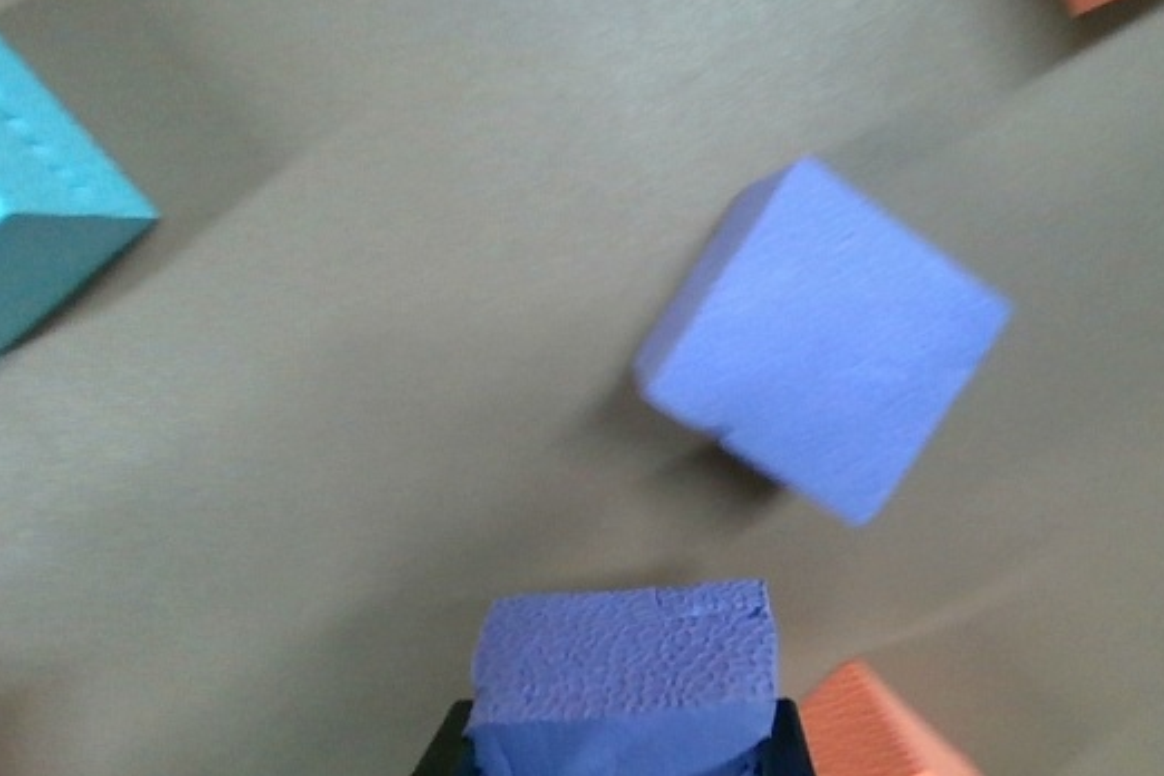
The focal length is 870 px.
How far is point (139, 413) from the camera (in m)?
0.229
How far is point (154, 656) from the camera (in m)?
0.241
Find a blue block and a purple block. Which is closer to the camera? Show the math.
Blue block: at (821, 337), depth: about 18.7 cm
Purple block: at (623, 710), depth: about 13.5 cm
Depths: 13.5 < 18.7
Closer to the camera: purple block
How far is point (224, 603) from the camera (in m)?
0.241
